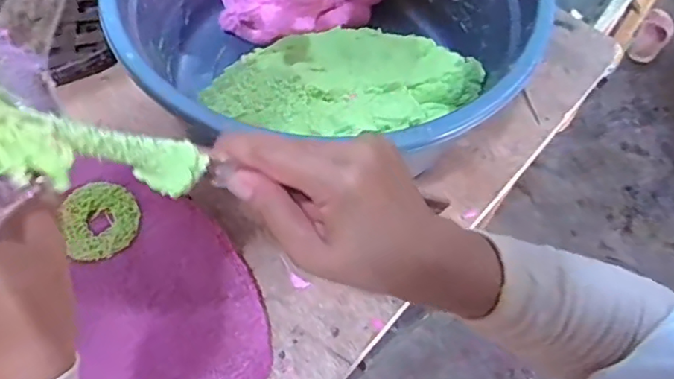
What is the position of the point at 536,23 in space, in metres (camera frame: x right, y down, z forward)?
(0.174, -0.148, 0.527)

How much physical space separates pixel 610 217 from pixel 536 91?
1.128m

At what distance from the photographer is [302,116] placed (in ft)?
1.670

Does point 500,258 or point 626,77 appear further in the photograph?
point 626,77

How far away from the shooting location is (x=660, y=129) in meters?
1.848

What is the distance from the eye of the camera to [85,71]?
0.655m

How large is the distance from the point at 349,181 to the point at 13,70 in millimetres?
161

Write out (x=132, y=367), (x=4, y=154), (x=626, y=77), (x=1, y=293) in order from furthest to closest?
(x=626, y=77) → (x=132, y=367) → (x=1, y=293) → (x=4, y=154)

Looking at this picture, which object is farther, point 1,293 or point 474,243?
point 474,243

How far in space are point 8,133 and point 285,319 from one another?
0.371m

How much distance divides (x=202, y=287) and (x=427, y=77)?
28.7 centimetres

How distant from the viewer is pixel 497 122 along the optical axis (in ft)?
2.250

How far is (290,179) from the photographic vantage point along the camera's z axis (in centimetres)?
27.5

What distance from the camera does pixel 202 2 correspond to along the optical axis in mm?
709

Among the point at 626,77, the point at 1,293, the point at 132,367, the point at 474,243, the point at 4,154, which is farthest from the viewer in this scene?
the point at 626,77

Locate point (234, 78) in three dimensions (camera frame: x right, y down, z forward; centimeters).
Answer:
(-10.4, -11.1, 57.1)

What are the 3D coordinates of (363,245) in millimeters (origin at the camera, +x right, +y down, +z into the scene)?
(12, 26, 283)

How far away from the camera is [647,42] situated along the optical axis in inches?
76.70

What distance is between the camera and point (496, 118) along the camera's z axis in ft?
2.259

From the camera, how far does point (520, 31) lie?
55.5 centimetres

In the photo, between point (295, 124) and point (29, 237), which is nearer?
point (29, 237)

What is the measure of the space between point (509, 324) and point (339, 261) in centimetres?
11.2

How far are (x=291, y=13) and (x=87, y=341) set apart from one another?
15.86 inches
